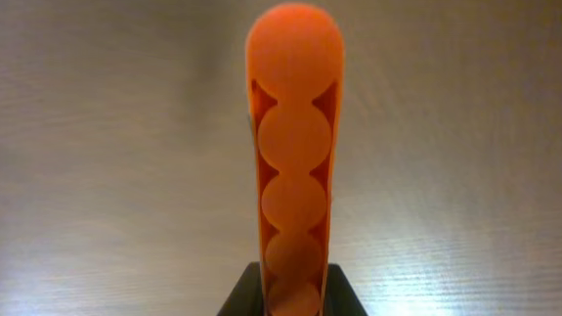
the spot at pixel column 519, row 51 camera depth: 20.4 centimetres
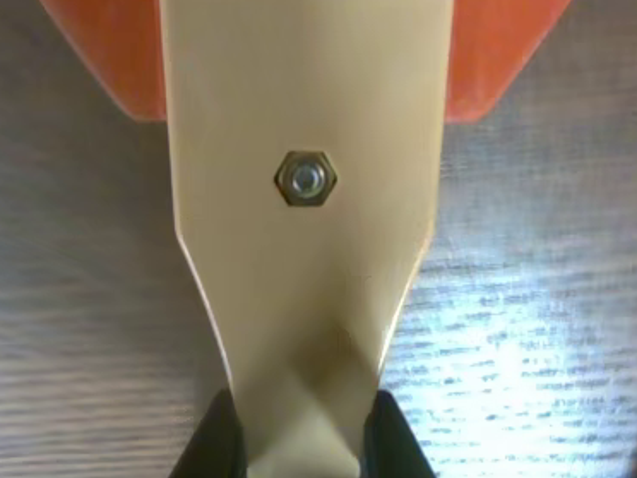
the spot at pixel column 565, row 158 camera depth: 9.6 centimetres
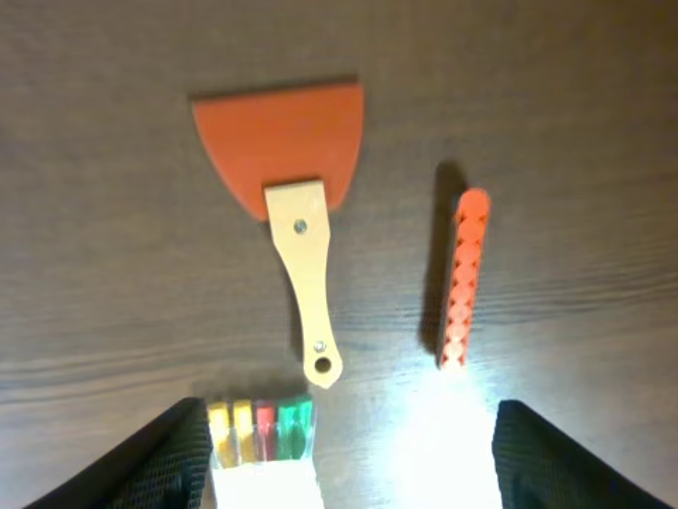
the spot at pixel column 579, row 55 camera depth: 29.0 centimetres
